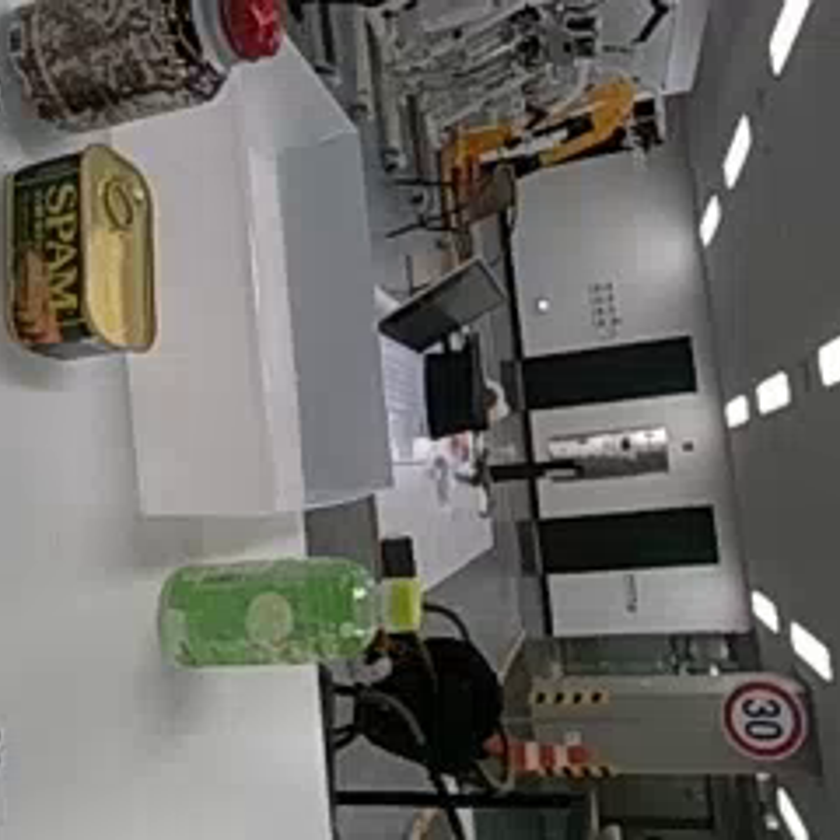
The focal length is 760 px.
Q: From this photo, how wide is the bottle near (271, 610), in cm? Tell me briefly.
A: The width across the bottle near (271, 610) works out to 5.9 centimeters.
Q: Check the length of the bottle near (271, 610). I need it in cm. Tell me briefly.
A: In real life, the bottle near (271, 610) is about 15.6 centimeters long.
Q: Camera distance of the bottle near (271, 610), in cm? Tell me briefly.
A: In camera coordinates, the bottle near (271, 610) has a depth of 44.5 centimeters.
